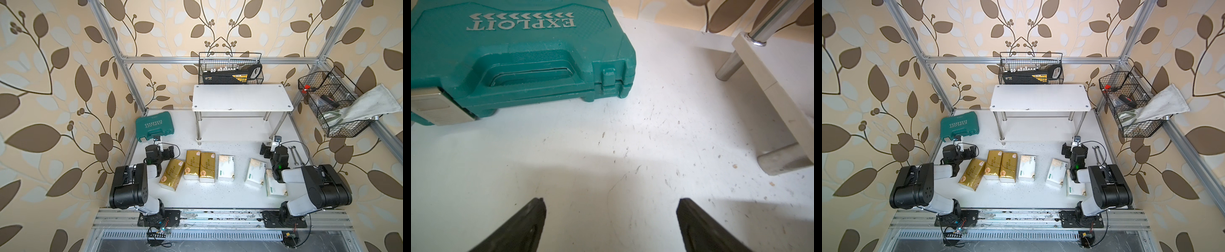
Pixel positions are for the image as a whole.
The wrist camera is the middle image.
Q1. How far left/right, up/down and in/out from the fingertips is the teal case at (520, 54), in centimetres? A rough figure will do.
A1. Left by 10 centimeters, up by 8 centimeters and forward by 11 centimeters

